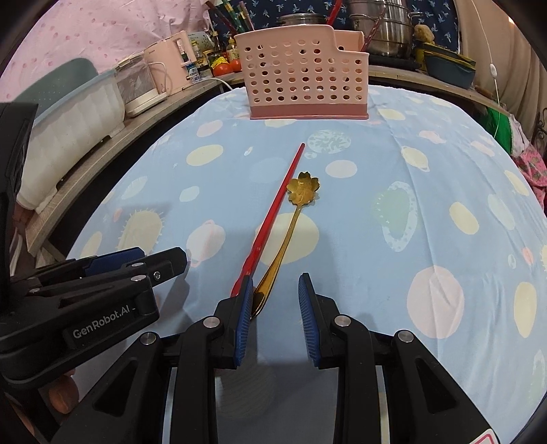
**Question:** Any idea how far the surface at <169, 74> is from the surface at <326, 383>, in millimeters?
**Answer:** 882 mm

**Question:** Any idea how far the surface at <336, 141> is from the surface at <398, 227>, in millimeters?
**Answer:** 131 mm

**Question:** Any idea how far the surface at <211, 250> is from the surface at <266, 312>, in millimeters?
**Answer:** 65 mm

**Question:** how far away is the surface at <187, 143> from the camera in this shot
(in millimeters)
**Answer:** 292 mm

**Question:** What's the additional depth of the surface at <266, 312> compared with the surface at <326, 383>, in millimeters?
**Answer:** 32 mm

